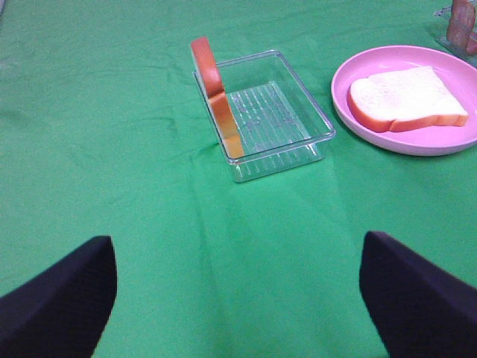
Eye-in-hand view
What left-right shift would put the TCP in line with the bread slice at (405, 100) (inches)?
Roughly 9.0 in to the right for the bread slice at (405, 100).

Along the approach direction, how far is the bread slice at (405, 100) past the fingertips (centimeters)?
38.6 cm in the pointing direction.

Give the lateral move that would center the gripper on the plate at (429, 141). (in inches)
Around 9.7 in to the right.

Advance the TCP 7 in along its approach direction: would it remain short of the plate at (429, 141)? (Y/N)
Y

